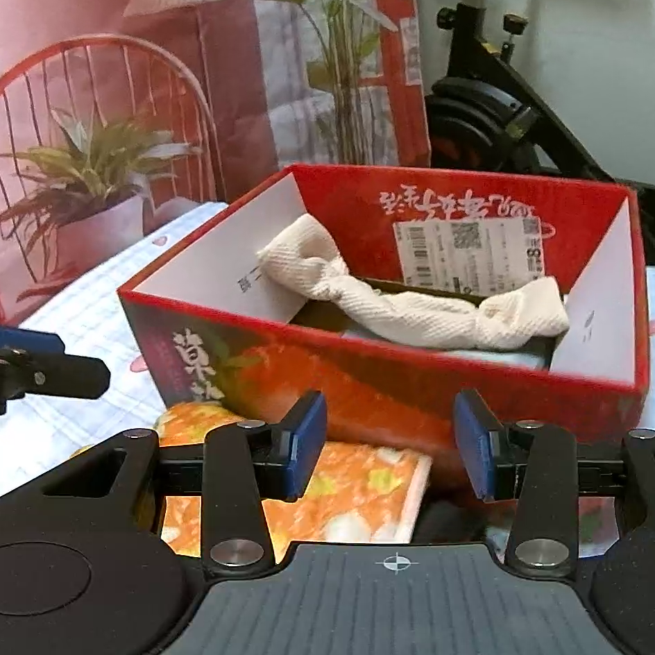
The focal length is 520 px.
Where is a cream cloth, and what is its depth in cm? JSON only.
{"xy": [301, 259], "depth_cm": 41.9}
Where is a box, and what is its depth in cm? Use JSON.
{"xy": [208, 321], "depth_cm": 27.2}
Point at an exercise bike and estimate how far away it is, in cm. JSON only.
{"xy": [486, 118], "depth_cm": 111.8}
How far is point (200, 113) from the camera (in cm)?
74.7
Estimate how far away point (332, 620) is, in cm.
4.6
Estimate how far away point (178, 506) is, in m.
0.217
